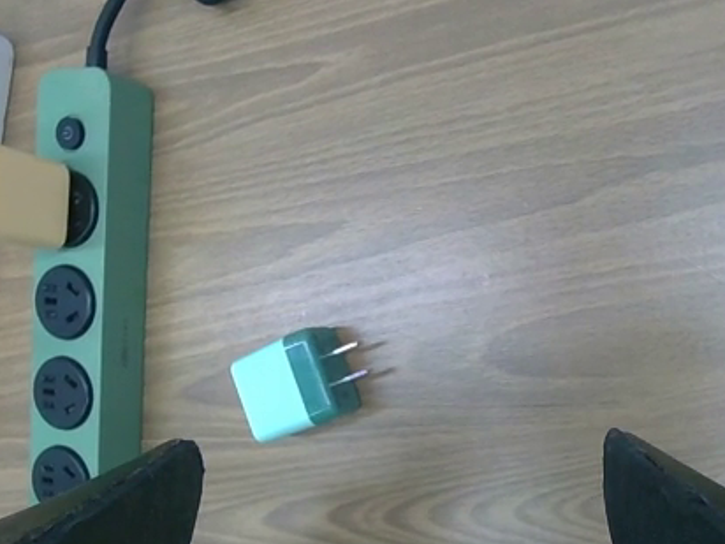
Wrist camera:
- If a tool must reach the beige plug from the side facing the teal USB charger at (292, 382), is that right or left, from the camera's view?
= right
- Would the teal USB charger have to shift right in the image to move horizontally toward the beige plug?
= no
